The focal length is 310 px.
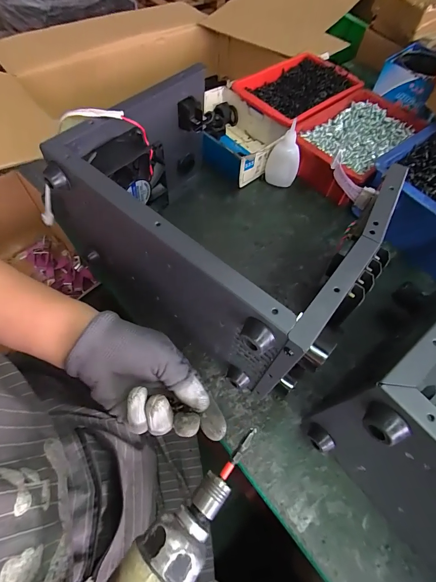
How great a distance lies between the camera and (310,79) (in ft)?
1.774

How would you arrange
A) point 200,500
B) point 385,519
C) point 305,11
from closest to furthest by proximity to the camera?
1. point 200,500
2. point 385,519
3. point 305,11

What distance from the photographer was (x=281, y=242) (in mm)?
417

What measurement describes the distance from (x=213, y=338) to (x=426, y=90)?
49.1 cm

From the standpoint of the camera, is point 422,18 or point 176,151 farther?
point 422,18

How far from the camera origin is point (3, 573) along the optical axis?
16.9 centimetres

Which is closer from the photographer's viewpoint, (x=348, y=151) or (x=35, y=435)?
(x=35, y=435)

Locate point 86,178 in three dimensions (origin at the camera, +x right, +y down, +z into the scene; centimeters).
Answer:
(-10.3, -8.8, 24.6)

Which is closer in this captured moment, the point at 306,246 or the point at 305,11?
the point at 306,246

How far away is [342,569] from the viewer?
0.256 m

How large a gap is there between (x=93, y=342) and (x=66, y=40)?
0.761 m

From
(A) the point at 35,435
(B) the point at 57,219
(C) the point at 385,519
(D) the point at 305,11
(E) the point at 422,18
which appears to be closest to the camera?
(A) the point at 35,435

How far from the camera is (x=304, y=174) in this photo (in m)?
0.468

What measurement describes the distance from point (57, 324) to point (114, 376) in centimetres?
6.6

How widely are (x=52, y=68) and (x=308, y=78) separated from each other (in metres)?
0.471

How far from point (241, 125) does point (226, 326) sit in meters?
0.415

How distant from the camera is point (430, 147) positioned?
0.414 meters

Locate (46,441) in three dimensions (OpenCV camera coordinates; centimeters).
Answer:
(-13.1, 11.4, 23.9)

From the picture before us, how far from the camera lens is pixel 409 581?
0.837ft

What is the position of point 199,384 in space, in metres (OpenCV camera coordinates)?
(-0.016, 0.081, 0.271)

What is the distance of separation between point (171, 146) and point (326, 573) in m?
0.466

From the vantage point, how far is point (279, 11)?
790mm

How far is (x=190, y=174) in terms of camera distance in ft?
1.521
